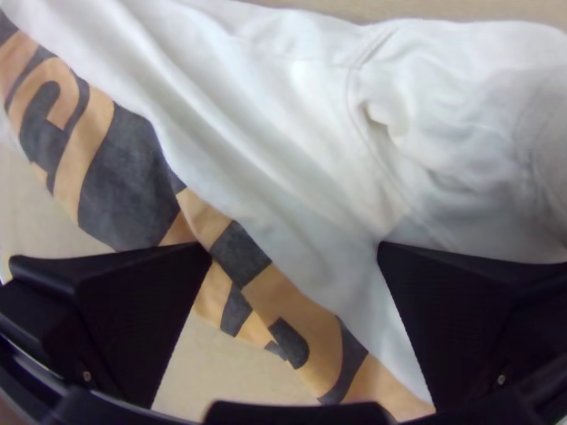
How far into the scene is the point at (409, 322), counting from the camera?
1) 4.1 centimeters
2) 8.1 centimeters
2

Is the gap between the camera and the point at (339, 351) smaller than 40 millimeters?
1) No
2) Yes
1

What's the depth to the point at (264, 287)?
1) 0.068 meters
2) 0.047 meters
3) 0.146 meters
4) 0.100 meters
4

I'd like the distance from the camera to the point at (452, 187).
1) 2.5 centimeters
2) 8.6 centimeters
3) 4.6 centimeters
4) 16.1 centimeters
2

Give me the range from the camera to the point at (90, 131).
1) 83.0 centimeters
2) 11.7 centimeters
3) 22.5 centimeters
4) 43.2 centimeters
2

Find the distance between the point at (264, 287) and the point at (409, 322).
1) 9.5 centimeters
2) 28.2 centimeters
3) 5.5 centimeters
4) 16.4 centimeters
3

